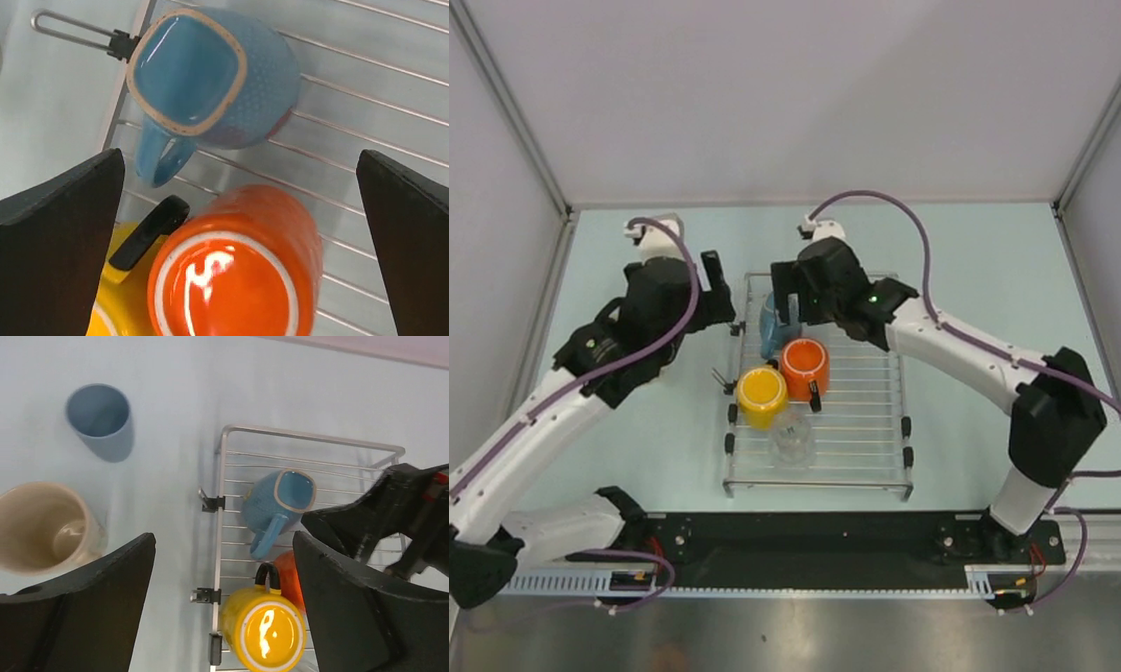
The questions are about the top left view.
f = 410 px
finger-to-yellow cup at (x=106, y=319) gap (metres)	0.12
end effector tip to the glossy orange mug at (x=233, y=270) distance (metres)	0.08
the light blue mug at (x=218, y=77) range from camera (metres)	0.17
